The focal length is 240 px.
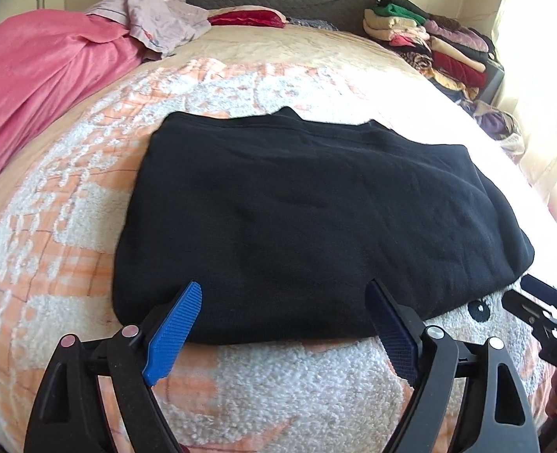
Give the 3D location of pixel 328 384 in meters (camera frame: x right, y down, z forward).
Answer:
(0.028, 0.091, 0.116)

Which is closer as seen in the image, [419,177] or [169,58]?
[419,177]

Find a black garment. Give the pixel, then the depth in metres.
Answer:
(301, 214), 0.162 metres

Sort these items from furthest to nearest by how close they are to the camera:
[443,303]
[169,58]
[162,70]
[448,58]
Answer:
[448,58] → [169,58] → [162,70] → [443,303]

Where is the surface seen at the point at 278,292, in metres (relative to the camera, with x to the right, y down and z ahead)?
(0.000, 0.036, 0.130)

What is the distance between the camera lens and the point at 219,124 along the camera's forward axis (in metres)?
0.23

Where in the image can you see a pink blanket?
(27, 101)

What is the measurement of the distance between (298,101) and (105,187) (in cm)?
29.2

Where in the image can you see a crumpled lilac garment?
(156, 18)

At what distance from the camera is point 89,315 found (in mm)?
122

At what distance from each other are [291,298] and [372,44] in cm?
146.3

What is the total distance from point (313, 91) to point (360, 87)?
0.515 ft

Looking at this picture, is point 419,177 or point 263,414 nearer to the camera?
point 263,414

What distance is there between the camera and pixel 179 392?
10.3 cm

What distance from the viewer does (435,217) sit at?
18.2 centimetres

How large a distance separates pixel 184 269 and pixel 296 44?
877 mm

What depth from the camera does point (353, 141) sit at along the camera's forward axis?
9.83 inches

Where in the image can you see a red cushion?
[246, 17]

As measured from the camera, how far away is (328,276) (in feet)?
0.45

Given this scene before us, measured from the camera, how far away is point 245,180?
6.87 inches

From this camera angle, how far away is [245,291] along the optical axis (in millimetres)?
128
